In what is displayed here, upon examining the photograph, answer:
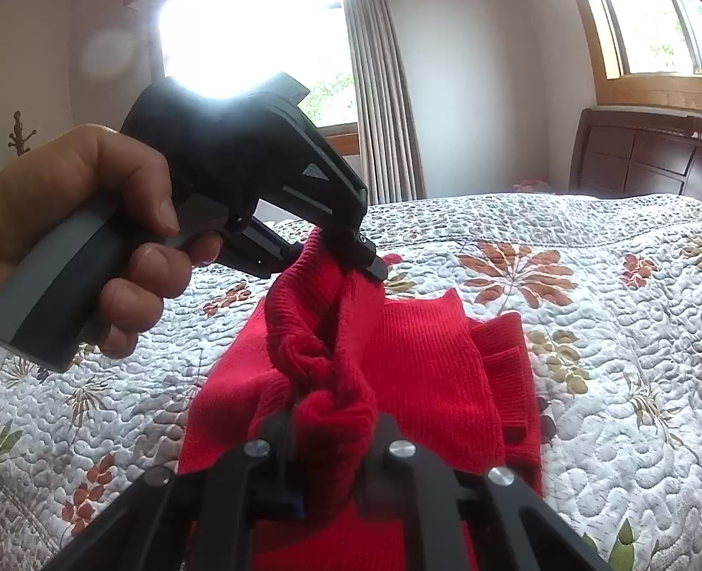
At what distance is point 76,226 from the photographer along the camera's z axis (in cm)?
7.9

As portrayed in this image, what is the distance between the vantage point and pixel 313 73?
1.789 metres

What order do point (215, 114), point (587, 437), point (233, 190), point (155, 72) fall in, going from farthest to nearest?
point (155, 72)
point (587, 437)
point (233, 190)
point (215, 114)

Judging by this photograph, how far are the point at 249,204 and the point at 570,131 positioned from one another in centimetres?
204.2

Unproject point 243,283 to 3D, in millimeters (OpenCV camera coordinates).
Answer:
(-160, -4, 466)

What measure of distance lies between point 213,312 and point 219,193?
32.0cm

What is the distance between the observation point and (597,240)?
0.409 meters

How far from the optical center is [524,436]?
0.179m

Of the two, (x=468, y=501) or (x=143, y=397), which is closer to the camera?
(x=468, y=501)

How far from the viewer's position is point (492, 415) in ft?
0.623

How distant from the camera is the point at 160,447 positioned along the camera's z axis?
22.2 cm

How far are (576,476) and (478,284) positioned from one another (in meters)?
0.246

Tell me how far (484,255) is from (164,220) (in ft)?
1.274

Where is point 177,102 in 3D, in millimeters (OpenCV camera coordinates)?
(-61, -68, 91)

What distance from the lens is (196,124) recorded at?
9.8 centimetres

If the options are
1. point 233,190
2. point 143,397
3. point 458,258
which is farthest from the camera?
point 458,258

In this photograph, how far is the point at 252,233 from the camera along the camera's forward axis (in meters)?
0.190

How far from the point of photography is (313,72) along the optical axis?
1.785 m

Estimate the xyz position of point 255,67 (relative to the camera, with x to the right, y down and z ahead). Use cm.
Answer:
(-60.9, -148.1, 175.0)

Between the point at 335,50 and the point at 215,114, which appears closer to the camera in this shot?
the point at 215,114

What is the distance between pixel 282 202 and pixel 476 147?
2.034 m

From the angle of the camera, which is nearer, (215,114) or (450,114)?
(215,114)

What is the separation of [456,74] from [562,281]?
185.3 cm
